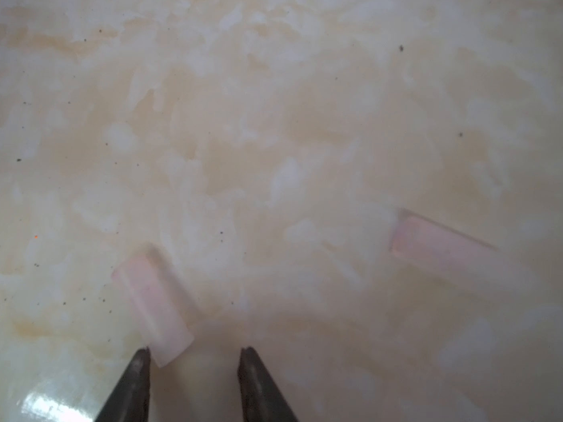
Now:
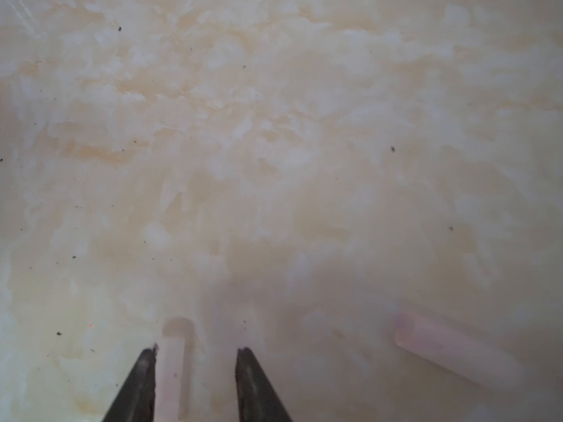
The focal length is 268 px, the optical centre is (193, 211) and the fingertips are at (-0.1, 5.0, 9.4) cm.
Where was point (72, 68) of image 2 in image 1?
out of view
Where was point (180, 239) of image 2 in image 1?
[149, 141]
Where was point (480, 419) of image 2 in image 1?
[479, 334]
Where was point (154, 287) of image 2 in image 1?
[115, 195]
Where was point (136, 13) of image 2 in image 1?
out of view
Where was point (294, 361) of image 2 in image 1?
[277, 275]
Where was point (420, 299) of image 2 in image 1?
[422, 208]
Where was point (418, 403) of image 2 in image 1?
[414, 318]
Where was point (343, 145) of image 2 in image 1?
[346, 43]
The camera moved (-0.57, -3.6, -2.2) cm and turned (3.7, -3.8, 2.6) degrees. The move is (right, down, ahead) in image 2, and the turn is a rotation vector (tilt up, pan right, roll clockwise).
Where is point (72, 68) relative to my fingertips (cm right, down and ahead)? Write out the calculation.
Same point in image 1: out of view, so can't triangulate
Depth by eye ≈ 20.1 cm
Right of the camera ≈ -9.1 cm
Down from the camera ≈ -10.1 cm
From the fingertips = (right, down, depth) − fingertips = (-9.1, -10.1, 20.1) − (-0.1, 5.0, 9.4) = (-9.0, -15.1, 10.7) cm
Would closing now pinch that exact spot? no
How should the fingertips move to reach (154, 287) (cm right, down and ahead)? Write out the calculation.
Same point in image 1: (115, 195)
Lens distortion: small
Without the rotation = (115, 195) rotated by (-3.7, 3.8, -2.6) degrees = (134, 216)
Disparity in y = 216 − 287 = -71 px
Pixels from centre = 216 − 211 = 5 px
Depth = (focal length × move down − pixels from centre × move ahead) / disparity = (268 × (-3.6) − 5 × (-2.2)) / (-71) = (-964.8 − (-11)) / (-71) = -953.8 / (-71) = 13.4 cm
Right of the camera ≈ -2.0 cm
Down from the camera ≈ 3.6 cm
From the fingertips = (right, down, depth) − fingertips = (-2.0, 3.6, 13.4) − (-0.1, 5.0, 9.4) = (-1.9, -1.4, 4.0) cm
Would closing now pinch that exact spot? no
